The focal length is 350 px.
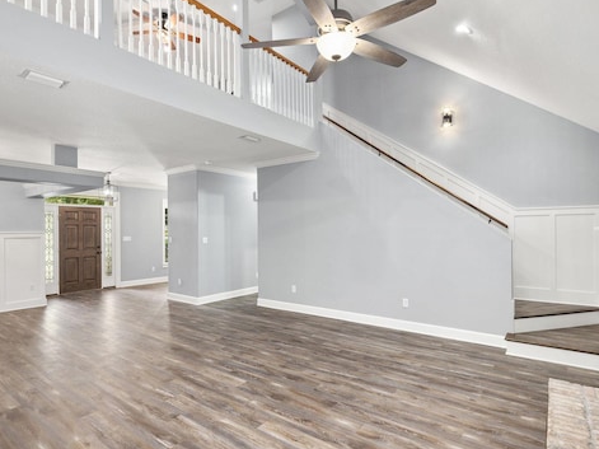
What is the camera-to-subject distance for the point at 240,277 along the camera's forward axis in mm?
7217

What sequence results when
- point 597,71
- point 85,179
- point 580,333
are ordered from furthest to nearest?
point 85,179, point 580,333, point 597,71

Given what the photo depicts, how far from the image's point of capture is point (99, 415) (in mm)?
2566

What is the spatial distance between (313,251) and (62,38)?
4021mm

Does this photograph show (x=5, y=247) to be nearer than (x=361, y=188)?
No

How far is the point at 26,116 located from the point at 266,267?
3.91m

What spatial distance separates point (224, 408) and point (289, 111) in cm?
383

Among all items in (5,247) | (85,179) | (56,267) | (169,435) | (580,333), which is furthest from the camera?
(56,267)

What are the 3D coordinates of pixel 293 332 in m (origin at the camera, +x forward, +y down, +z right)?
(4.64, 1.47, -0.09)

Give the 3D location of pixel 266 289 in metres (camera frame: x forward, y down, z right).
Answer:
(6.14, 1.17, -0.60)

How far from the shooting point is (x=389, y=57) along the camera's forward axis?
10.9 feet

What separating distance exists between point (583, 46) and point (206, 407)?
416 centimetres

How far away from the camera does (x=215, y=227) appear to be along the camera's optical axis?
22.1 ft

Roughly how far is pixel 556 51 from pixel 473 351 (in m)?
3.06

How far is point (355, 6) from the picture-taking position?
530cm

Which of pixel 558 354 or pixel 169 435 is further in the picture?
pixel 558 354

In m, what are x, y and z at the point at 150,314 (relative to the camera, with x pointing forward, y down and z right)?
(5.67, 1.51, -2.48)

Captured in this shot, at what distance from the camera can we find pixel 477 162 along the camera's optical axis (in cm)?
528

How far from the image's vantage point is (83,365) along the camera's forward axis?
3.52m

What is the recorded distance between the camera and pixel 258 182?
6.32m

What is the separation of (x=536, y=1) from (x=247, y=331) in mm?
4503

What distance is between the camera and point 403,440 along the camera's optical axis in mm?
2260

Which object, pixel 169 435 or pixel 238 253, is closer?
pixel 169 435
